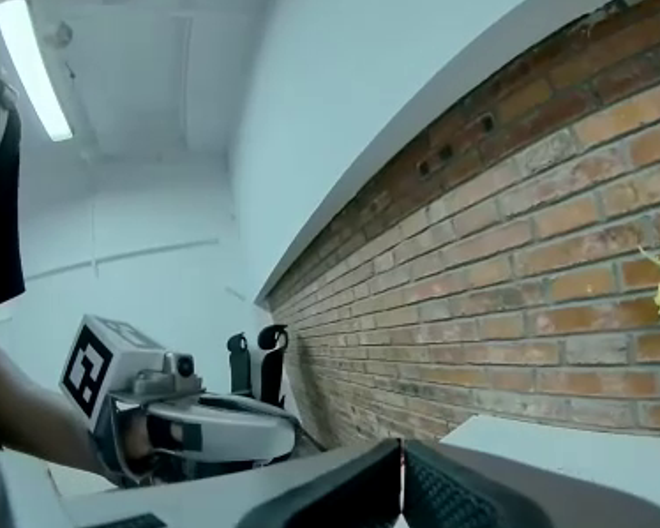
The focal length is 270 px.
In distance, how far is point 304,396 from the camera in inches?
80.25

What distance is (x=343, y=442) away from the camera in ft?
4.630

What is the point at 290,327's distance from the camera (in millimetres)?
2036

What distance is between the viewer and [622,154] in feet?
0.760

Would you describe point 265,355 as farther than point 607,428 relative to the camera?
Yes

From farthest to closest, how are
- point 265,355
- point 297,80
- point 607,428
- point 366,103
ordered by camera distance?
point 265,355, point 297,80, point 366,103, point 607,428

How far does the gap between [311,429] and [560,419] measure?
2.185 m

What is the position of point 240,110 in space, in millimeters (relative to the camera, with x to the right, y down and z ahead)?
(-764, -1243, 2131)

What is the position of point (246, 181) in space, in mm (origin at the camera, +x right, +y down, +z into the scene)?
(-645, -628, 2076)

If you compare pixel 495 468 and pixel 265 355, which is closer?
pixel 495 468

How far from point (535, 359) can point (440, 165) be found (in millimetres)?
475

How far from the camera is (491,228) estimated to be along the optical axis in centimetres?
46.1

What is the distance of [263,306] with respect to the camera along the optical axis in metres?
2.706

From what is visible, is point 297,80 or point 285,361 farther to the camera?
point 285,361

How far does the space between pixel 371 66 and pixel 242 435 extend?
2.303ft

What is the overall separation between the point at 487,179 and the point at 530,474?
534 millimetres

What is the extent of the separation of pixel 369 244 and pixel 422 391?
498 mm

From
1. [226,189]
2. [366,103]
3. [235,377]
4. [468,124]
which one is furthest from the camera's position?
[226,189]

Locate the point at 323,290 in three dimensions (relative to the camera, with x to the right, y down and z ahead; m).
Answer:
(-0.032, 0.126, 1.298)

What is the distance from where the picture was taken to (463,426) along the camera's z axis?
1.561 feet

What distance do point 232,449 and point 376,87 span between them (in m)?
0.658

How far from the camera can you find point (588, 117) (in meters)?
0.271

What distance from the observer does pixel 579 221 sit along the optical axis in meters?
0.302
